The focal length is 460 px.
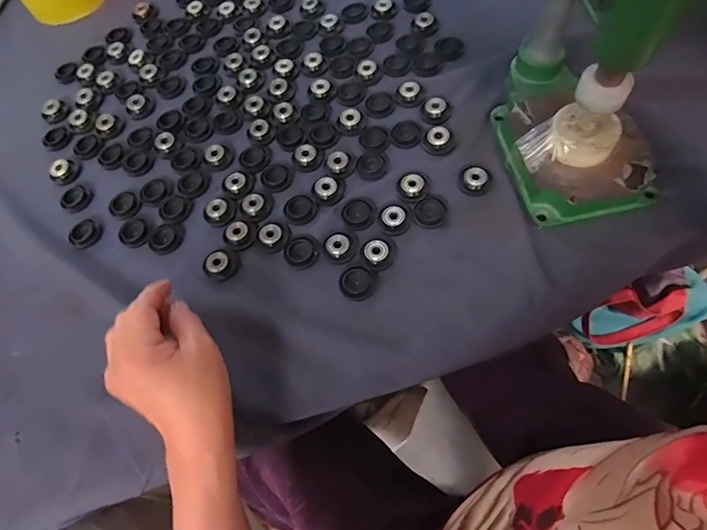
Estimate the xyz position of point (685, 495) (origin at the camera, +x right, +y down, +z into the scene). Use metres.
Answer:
(0.170, 0.118, 0.234)

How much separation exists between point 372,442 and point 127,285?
28.6 cm

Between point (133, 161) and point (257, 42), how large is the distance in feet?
0.692

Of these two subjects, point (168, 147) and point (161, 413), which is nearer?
point (161, 413)

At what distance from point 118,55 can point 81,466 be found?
485mm

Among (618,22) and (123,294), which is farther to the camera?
(123,294)

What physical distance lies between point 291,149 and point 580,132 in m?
0.282

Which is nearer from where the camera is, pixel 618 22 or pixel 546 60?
pixel 618 22

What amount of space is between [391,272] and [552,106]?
22.9 centimetres

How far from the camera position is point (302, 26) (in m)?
0.574

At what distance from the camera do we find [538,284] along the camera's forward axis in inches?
15.63

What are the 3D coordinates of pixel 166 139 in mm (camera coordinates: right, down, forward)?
(-208, -139, 510)

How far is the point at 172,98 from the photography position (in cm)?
55.0

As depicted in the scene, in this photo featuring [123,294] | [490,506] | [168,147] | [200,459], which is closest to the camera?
[200,459]

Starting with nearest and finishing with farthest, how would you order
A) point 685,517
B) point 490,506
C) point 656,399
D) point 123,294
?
point 685,517 < point 490,506 < point 123,294 < point 656,399

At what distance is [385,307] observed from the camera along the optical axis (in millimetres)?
407

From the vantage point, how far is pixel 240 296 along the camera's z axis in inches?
16.63

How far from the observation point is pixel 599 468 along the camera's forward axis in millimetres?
297

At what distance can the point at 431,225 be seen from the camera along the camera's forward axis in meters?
0.439

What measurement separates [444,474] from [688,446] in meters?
0.588

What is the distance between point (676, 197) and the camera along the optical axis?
0.416m

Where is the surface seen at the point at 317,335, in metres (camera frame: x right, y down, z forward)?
(-0.031, 0.061, 0.398)

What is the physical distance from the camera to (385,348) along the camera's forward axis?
1.292 feet
